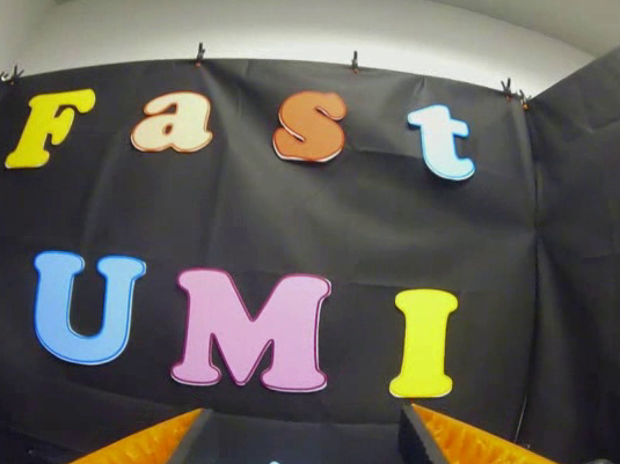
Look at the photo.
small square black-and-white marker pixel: Small square black-and-white marker not visible
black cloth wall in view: Yep
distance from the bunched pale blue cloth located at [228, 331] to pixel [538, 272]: Bunched pale blue cloth not visible
